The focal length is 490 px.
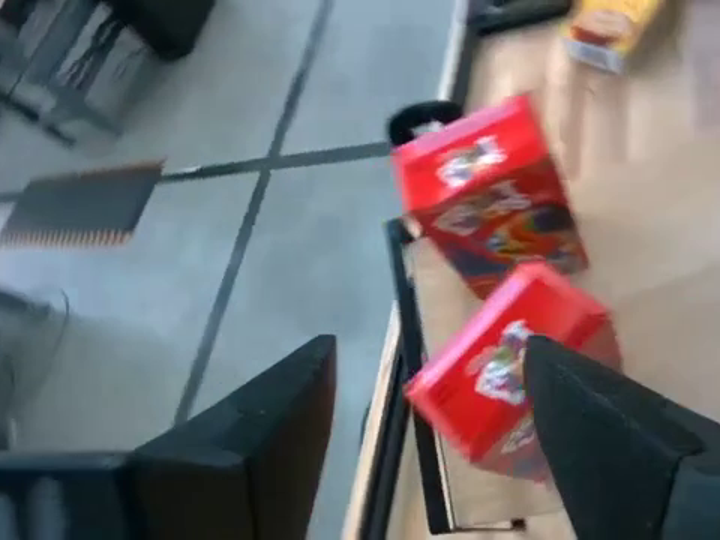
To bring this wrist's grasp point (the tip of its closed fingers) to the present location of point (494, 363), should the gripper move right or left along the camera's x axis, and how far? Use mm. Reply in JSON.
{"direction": "right", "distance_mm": 30}

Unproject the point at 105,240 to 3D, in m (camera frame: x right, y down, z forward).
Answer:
(-1.287, -0.148, 2.551)

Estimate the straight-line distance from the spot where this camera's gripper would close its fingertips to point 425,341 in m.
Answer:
0.221

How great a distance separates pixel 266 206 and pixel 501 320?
6.441 feet

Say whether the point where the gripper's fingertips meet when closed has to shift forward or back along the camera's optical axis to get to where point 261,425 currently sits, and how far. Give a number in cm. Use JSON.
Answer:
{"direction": "back", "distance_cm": 4.3}

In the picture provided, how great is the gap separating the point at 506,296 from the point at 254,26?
9.684 feet

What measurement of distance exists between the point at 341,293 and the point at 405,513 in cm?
127.6

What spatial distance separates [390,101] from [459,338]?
1.928 metres

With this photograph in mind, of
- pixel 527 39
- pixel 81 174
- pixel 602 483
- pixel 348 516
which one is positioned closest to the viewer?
pixel 602 483

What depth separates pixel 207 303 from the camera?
6.554 feet

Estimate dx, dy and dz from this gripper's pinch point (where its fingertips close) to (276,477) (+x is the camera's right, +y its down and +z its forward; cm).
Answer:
(-2.9, 0.9, -4.1)

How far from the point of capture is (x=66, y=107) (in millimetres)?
2848

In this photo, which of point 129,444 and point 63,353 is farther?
point 63,353

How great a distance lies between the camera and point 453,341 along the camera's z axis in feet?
0.591

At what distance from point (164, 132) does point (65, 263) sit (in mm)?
874

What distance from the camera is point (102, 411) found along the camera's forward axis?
206.3cm

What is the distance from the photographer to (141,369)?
204.3 cm

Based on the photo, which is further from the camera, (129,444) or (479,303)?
(129,444)

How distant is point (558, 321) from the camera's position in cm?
16.3

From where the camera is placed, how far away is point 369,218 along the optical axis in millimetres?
1765

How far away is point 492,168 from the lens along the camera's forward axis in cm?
21.0

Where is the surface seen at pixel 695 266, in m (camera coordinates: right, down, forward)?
(0.188, -0.002, 0.258)

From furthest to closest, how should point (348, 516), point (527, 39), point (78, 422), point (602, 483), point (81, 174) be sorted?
point (81, 174) → point (78, 422) → point (527, 39) → point (348, 516) → point (602, 483)

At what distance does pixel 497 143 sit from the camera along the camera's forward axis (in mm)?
214

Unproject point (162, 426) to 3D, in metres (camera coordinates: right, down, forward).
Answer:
(-0.733, 0.586, 1.855)

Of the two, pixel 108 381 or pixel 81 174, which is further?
pixel 81 174

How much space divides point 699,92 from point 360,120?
1.656 meters
